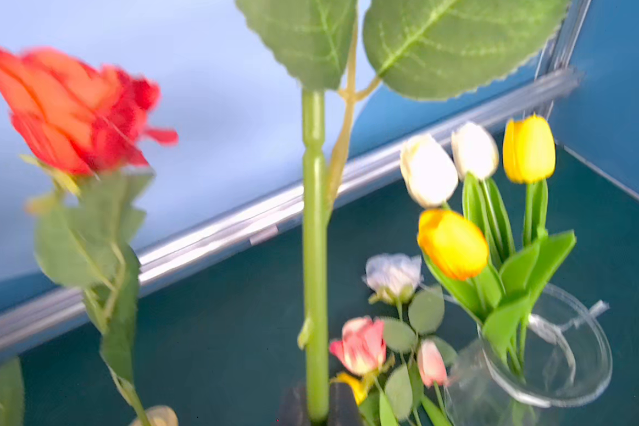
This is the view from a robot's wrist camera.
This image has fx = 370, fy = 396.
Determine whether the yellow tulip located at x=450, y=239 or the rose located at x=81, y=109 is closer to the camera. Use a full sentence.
Of the rose located at x=81, y=109 and the yellow tulip located at x=450, y=239, the one nearer the lens is the rose.
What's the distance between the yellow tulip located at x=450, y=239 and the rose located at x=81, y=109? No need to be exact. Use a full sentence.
A string stretched from the yellow tulip located at x=450, y=239 to the rose located at x=81, y=109 would measure 7 inches.
